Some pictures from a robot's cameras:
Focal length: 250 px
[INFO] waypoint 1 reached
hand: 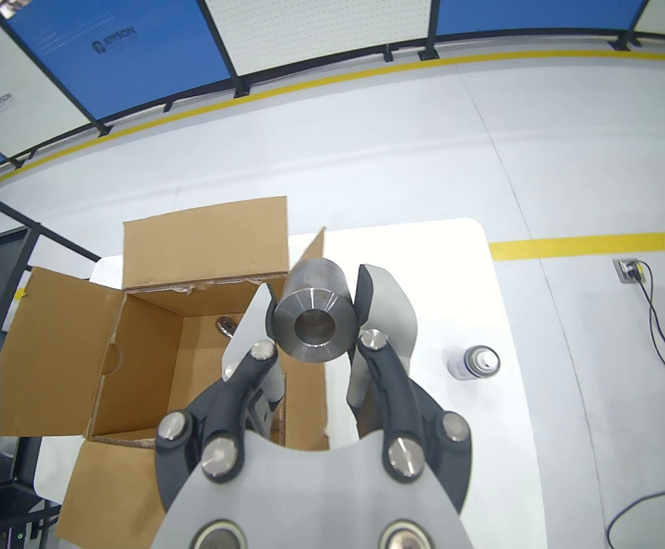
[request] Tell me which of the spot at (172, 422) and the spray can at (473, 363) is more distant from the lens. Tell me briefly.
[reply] The spray can at (473, 363), by depth.
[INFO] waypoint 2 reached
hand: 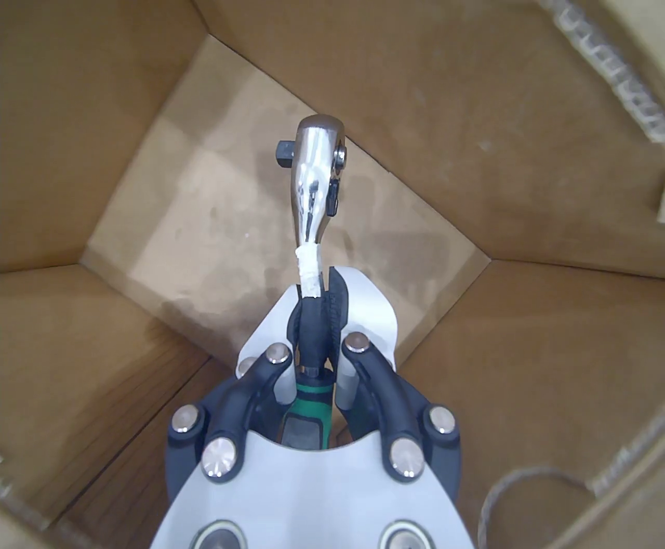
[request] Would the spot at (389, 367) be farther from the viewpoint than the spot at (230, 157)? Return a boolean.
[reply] False
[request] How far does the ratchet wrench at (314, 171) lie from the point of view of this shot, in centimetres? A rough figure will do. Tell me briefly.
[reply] Approximately 10 centimeters.
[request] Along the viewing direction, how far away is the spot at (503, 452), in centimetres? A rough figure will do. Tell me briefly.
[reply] Roughly 12 centimeters.
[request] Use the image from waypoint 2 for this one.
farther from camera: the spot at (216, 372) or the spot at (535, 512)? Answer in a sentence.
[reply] The spot at (216, 372) is more distant.
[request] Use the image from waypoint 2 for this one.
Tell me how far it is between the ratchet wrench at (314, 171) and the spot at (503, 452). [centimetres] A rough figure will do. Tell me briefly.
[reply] Around 16 centimeters, point to point.
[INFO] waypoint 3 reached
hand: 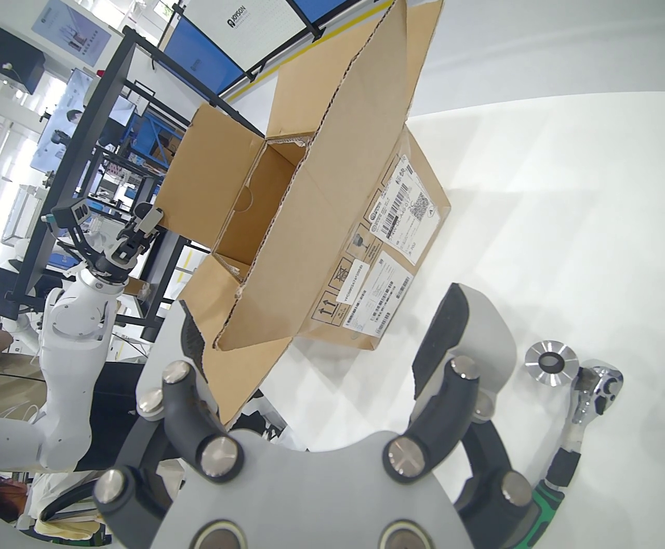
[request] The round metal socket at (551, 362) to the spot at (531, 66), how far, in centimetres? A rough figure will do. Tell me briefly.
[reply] About 144 centimeters apart.
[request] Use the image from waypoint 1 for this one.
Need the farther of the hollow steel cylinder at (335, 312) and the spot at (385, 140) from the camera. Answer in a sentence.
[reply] It would be the spot at (385, 140).
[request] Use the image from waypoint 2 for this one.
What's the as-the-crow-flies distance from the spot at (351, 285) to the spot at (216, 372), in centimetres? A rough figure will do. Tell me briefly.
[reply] Looks like 18 centimeters.
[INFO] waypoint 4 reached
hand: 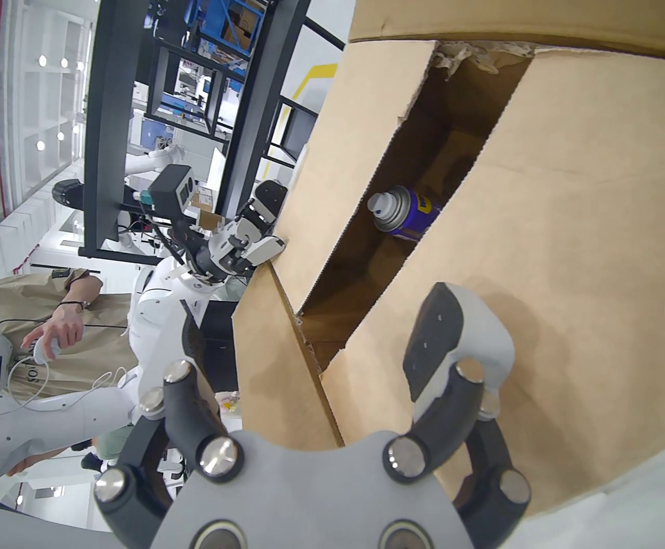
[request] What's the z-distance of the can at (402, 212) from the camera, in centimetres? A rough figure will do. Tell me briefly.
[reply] Depth: 22 centimeters.
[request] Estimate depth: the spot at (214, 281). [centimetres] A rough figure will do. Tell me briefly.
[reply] Roughly 36 centimeters.
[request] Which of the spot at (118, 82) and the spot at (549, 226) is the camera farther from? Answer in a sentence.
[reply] The spot at (118, 82) is deeper.
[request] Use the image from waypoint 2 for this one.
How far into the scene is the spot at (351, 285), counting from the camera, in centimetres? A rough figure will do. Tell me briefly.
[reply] 11 centimeters.
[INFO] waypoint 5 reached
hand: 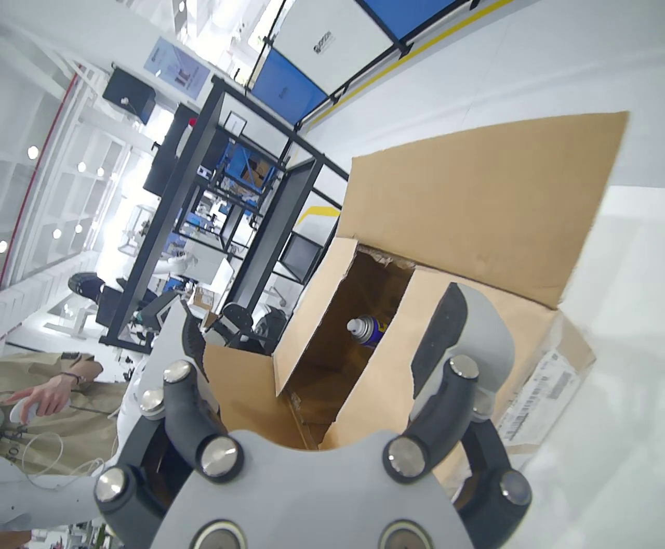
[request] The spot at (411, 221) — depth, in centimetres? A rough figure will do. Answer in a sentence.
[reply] It's roughly 26 centimeters from the lens.
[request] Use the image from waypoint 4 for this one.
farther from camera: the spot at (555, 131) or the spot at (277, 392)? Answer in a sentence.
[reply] I think the spot at (277, 392).
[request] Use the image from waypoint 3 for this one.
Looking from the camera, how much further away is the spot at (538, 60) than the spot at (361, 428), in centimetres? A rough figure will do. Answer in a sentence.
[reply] That's about 61 centimeters.
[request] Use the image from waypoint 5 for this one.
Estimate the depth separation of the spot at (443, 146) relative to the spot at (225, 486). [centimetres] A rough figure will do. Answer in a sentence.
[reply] It's 18 centimeters deeper.
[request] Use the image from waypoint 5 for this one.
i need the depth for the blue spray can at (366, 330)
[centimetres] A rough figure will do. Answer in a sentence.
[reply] I'd say 34 centimeters.
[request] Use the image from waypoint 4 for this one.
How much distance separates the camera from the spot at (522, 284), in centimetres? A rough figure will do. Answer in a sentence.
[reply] I'd estimate 9 centimeters.
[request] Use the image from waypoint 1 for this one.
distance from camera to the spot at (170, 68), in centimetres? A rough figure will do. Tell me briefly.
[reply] Around 191 centimeters.
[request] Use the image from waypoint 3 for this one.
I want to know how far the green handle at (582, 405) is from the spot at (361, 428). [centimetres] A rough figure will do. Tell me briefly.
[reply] ~25 centimeters
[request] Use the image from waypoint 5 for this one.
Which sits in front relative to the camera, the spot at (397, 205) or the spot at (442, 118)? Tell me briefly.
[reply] Going with the spot at (397, 205).
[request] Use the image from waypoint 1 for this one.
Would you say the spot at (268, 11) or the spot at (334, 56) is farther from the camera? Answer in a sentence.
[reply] The spot at (334, 56) is deeper.
